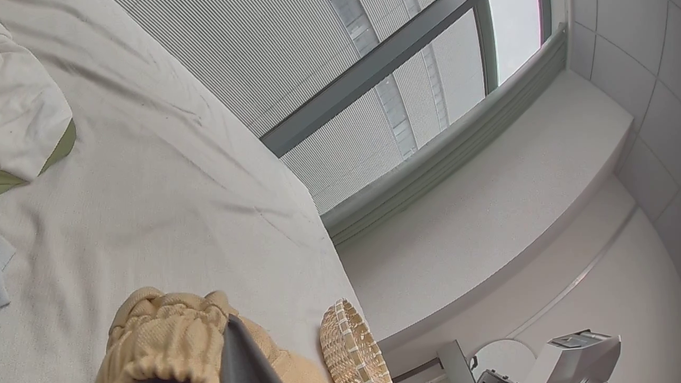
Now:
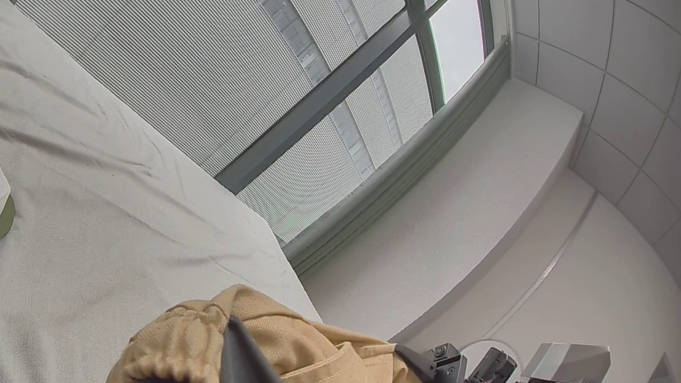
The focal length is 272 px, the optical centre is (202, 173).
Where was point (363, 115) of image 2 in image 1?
[410, 92]
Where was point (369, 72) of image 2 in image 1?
[419, 47]
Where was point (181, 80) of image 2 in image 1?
[232, 37]
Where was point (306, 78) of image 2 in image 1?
[354, 49]
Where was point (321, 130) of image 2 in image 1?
[370, 99]
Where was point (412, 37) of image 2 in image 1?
[469, 12]
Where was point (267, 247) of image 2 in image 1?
[307, 212]
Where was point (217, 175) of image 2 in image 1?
[259, 137]
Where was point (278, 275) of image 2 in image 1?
[317, 240]
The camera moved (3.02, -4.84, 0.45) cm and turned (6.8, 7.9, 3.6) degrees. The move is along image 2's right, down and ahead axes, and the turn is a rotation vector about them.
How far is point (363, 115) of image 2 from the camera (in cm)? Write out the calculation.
Same point in image 1: (410, 92)
Lens distortion: too large to triangulate
Estimated depth: about 149.5 cm
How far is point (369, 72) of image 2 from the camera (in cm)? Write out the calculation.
Same point in image 1: (419, 47)
Lens distortion: too large to triangulate
Estimated depth: about 131.8 cm
